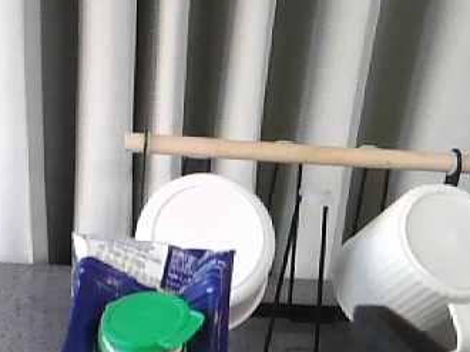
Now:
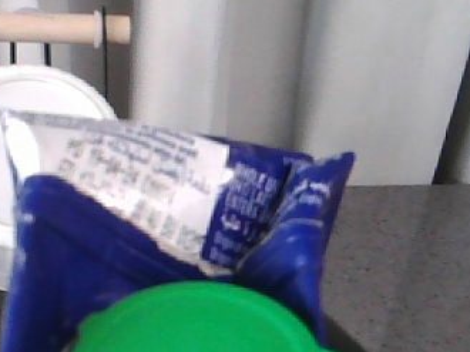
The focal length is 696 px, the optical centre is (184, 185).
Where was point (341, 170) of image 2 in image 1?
on the gripper
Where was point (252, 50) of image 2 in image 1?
out of view
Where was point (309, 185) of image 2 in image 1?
moved
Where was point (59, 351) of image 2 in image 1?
on the gripper
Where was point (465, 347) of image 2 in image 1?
out of view
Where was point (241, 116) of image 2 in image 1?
out of view
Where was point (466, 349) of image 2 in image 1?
out of view
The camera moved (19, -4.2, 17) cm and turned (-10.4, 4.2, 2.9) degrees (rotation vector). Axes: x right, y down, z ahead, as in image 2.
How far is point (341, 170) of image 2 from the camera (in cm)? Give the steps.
In image 1: it moves with the camera, so can't triangulate
Estimated depth ≈ 9.7 cm
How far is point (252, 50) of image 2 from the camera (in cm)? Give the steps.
In image 1: out of view, so can't triangulate
Estimated depth ≈ 47.8 cm
